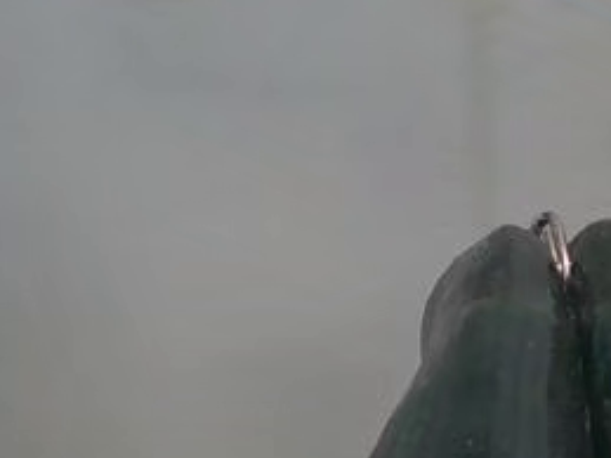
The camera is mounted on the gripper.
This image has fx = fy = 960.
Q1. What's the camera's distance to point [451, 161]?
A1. 67.4 centimeters.

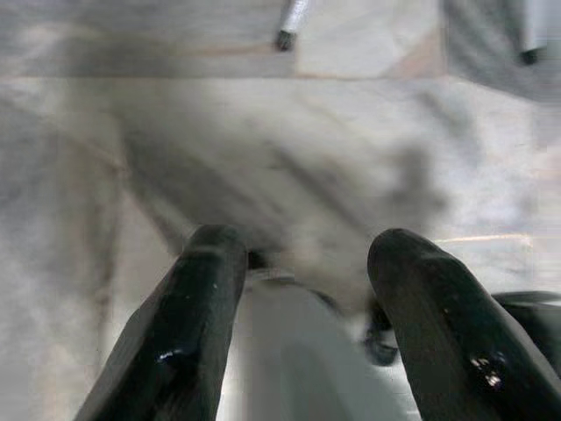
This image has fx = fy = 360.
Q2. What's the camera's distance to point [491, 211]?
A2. 69.2 centimeters.

